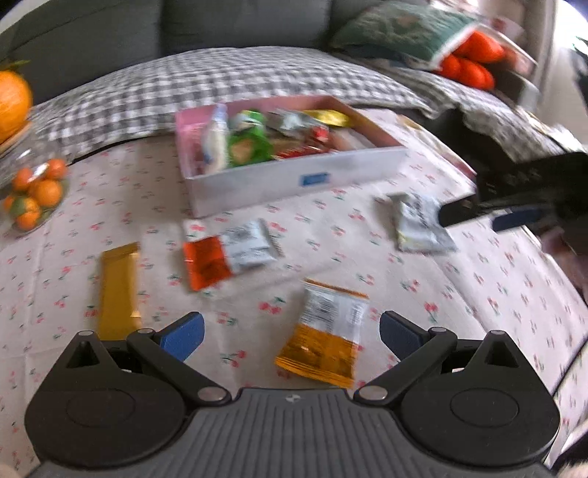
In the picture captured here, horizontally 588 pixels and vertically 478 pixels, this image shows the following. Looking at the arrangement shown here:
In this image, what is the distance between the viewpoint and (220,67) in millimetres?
419

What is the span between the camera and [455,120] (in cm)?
55.6

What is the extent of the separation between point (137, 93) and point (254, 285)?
1.237 ft

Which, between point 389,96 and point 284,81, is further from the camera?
point 389,96

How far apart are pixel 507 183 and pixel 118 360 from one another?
0.199 m

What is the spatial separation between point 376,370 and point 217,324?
0.116 meters

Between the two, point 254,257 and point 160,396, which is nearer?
point 160,396

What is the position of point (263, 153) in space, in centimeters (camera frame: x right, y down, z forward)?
(-2.8, -9.7, 26.5)

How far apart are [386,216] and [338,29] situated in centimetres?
90.3

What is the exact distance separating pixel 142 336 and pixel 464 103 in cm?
81.8

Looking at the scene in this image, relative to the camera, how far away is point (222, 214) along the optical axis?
25.8cm

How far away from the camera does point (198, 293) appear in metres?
0.202

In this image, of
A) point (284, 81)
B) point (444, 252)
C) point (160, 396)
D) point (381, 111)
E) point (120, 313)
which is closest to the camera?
point (160, 396)

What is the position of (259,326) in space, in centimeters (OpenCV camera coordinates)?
(-2.3, 5.4, 18.6)

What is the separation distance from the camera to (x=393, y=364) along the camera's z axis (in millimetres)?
168

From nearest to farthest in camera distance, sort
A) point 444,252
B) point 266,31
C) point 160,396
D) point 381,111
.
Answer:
point 160,396 → point 444,252 → point 381,111 → point 266,31

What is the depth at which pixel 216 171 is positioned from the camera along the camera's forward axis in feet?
0.799

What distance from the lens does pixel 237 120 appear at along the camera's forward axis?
0.957 feet

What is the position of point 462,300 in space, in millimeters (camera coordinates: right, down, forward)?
(152, 45, 205)

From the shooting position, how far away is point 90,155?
0.326 metres

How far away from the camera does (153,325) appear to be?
0.596 feet

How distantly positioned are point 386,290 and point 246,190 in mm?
154

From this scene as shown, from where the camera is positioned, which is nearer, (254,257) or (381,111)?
(254,257)
